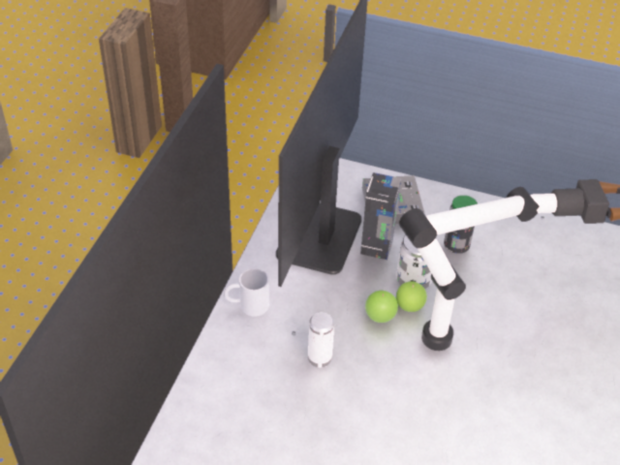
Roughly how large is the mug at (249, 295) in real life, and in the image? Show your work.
Actual size ≈ 8.8 cm
Edges: (240, 305), (268, 277)
Apparent size = √((268 − 240)² + (305 − 277)²) = 40 px
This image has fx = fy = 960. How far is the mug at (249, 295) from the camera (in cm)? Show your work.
Distance from the camera = focal length × actual size / apparent size = 960 × 8.8 / 40 = 211.2 cm
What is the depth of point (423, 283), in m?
2.263
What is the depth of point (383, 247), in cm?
232.3
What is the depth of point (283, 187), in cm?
188.1
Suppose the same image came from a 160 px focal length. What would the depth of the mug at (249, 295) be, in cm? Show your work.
Distance from the camera = focal length × actual size / apparent size = 160 × 8.8 / 40 = 35.2 cm
